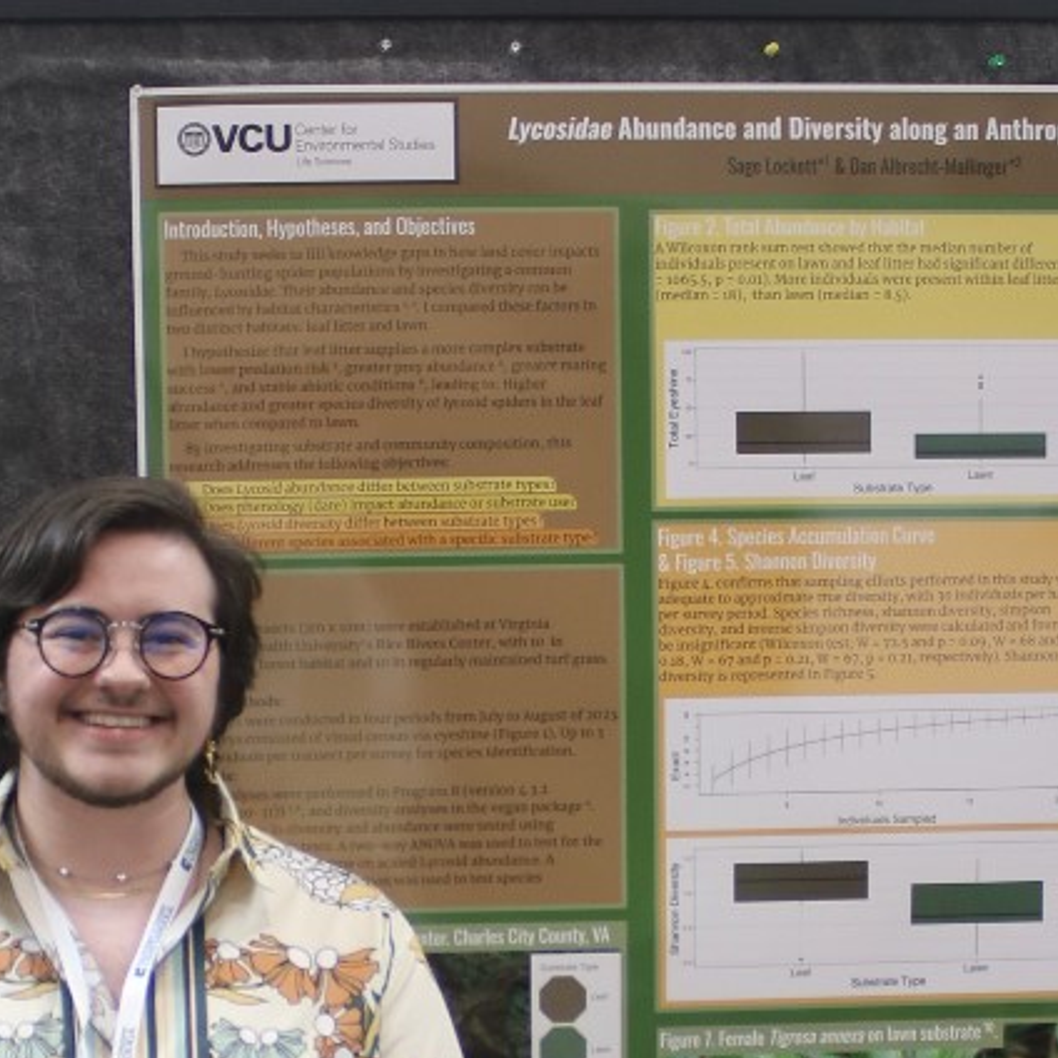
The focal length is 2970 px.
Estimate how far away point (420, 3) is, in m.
2.35
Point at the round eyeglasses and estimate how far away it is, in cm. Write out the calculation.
Location: (96, 635)
Edges: (18, 627), (223, 635)
Size in pixels = √((223 - 18)² + (635 - 627)²) = 205 px
Actual size ≈ 14.0 cm
Distance from the camera = focal length · actual size / size in pixels = 2970 · 14.0 / 205 = 202.8 cm
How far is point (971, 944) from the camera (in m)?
2.45
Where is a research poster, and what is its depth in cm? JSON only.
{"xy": [922, 704], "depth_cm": 242.3}
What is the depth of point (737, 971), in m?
2.44
